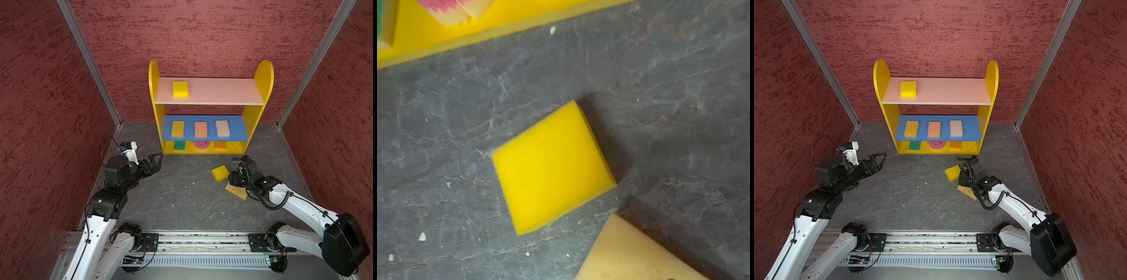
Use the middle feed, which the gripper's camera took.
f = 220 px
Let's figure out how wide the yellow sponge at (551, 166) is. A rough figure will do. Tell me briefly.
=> Probably around 9 cm.
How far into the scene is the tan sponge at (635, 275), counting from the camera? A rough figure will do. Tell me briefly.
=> Looks like 15 cm.
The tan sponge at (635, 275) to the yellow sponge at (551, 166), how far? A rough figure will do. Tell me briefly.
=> Looks like 10 cm.
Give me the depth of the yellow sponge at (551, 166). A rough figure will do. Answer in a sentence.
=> The camera is 17 cm from the yellow sponge at (551, 166).
